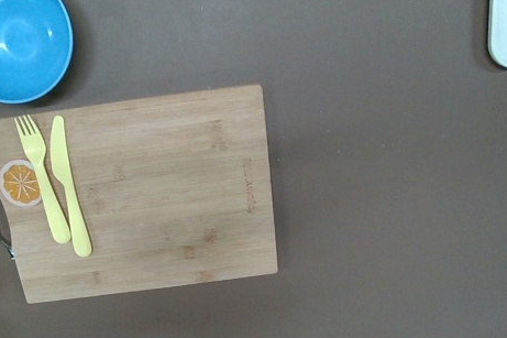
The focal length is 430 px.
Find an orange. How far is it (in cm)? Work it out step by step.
Pixel: (19, 188)
Endpoints: (19, 160), (19, 205)
Span in pixels = 205 − 160 = 45 px
Physical span ≈ 5.5 cm
Distance = focal length × physical span ÷ span in pixels = 430 × 5.5 ÷ 45 = 52.6 cm
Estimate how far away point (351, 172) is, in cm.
52.7
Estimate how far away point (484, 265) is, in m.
0.567
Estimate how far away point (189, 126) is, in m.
0.492
